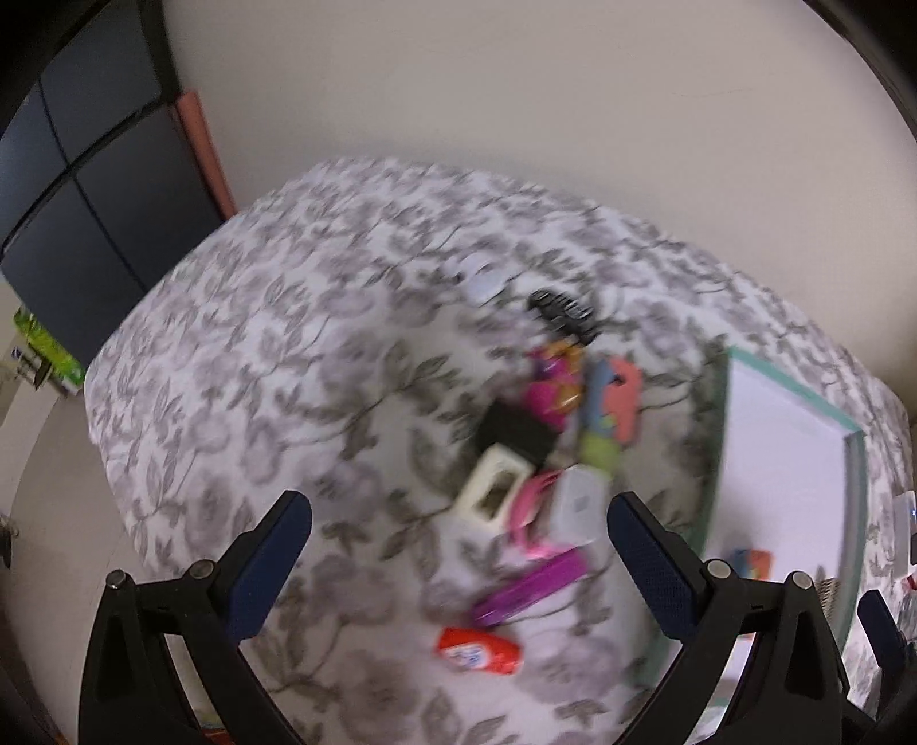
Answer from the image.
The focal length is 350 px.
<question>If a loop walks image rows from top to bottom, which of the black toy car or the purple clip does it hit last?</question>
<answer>the purple clip</answer>
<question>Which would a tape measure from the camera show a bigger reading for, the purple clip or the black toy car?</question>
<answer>the black toy car</answer>
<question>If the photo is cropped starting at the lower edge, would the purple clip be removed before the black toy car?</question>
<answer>yes</answer>
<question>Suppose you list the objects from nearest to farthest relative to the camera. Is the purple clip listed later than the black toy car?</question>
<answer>no</answer>
